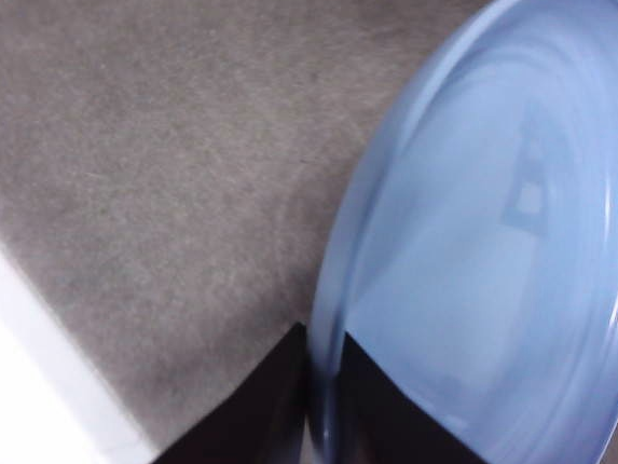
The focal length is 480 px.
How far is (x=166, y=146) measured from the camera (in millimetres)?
196

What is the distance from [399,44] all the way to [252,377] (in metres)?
0.177

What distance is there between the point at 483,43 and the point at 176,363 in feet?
0.516

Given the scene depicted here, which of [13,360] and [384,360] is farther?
[13,360]

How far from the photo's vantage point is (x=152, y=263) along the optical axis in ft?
0.636

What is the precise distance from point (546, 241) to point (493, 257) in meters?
0.034

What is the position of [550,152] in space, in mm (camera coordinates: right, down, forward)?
(83, -27, 167)

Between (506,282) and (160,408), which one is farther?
(160,408)

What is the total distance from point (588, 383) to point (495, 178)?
0.366ft

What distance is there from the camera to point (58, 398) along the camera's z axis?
18.6 cm

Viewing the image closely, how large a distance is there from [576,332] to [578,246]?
36 mm

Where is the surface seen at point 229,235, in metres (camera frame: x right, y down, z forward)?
(-0.033, 0.002, 0.200)

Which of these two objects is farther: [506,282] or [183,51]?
[183,51]

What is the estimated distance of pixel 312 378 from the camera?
3.97 inches

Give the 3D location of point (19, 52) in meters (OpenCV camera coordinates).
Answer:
(-0.110, -0.068, 0.185)

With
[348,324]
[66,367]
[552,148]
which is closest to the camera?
[348,324]

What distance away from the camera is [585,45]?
0.149 meters

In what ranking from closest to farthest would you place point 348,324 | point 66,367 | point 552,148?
point 348,324
point 552,148
point 66,367

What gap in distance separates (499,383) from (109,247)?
0.519 feet

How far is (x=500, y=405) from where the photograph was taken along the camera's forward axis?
0.186m

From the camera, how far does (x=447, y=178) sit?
0.136m

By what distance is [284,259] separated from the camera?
20.5 cm

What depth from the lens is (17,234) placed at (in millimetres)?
184
